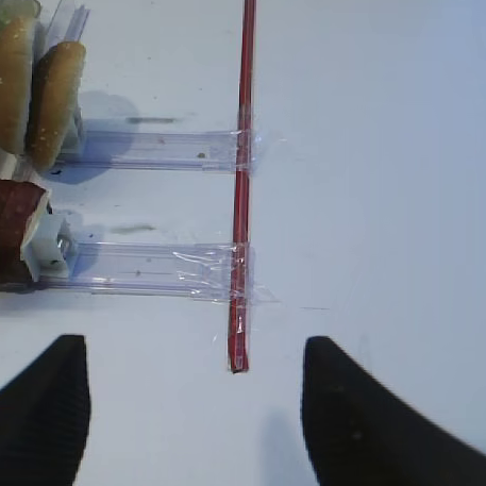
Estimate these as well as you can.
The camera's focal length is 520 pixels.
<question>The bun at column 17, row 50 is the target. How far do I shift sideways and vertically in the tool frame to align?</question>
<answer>Left 10.6 centimeters, up 6.0 centimeters.</answer>
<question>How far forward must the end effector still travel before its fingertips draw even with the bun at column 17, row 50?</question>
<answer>23.5 centimeters.</answer>
